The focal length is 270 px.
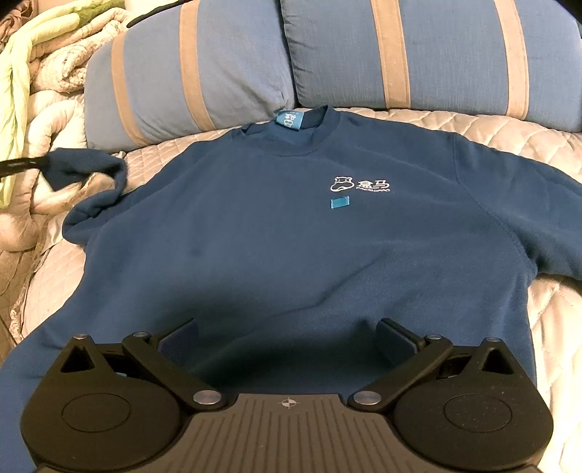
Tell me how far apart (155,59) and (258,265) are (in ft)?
1.70

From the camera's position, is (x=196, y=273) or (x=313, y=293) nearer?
(x=313, y=293)

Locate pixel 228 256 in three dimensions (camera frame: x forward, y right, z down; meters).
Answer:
(0.234, -0.052, 0.002)

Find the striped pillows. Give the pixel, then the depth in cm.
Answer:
(233, 69), 40.5 cm

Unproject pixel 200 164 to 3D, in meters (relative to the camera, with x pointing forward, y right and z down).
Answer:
(0.351, -0.121, -0.123)

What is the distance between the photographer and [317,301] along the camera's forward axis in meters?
0.18

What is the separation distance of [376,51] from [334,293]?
38.1cm

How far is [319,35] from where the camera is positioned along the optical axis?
0.33m

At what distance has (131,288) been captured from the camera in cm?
23.3

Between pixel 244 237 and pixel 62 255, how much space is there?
0.40 meters

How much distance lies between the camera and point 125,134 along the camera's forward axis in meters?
0.53

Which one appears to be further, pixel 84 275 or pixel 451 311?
pixel 84 275

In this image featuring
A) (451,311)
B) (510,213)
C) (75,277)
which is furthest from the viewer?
(75,277)

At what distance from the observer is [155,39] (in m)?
0.39

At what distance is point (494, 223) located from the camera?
6.63 inches

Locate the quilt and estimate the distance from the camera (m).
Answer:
(491, 127), 0.271 m

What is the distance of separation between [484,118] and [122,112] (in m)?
0.72

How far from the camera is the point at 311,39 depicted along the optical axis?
344 mm

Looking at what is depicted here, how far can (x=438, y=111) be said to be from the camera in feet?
1.14
